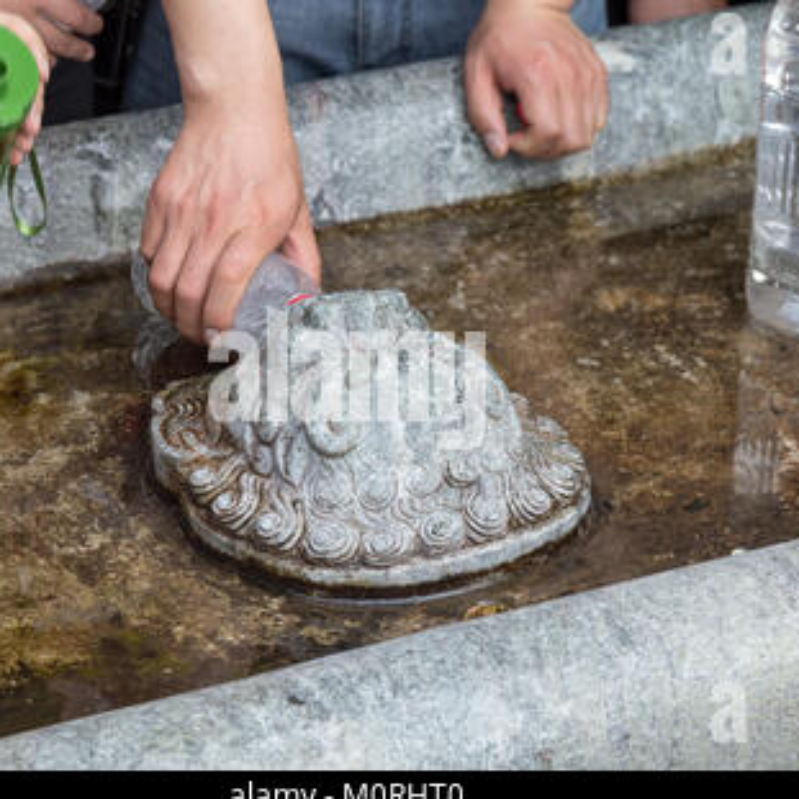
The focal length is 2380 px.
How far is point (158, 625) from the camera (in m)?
1.30
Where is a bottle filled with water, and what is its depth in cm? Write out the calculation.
Location: (255, 296)
Edge pixels: (132, 283), (317, 294)
Apparent size = sqrt((317 - 132)**2 + (294 - 283)**2) = 185 px
Real size ~ 11.5 cm
Depth = focal length * real size / apparent size = 2380 * 11.5 / 185 = 147.9 cm
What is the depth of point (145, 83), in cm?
172.4
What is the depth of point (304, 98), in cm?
162.0
